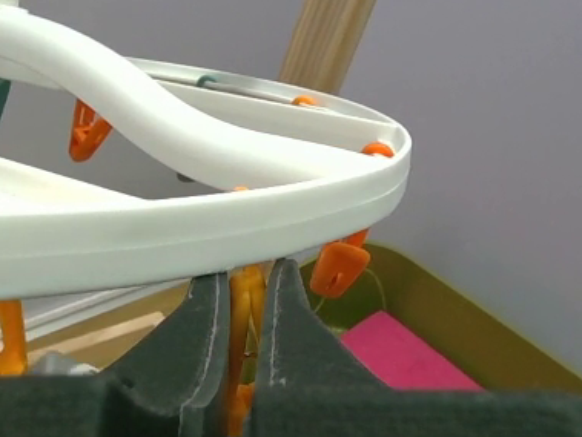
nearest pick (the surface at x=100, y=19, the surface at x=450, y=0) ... surface at x=100, y=19
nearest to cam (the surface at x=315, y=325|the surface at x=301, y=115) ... surface at x=315, y=325
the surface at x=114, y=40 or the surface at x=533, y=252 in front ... surface at x=114, y=40
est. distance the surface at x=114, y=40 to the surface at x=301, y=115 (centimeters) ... 47
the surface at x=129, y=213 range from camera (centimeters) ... 11
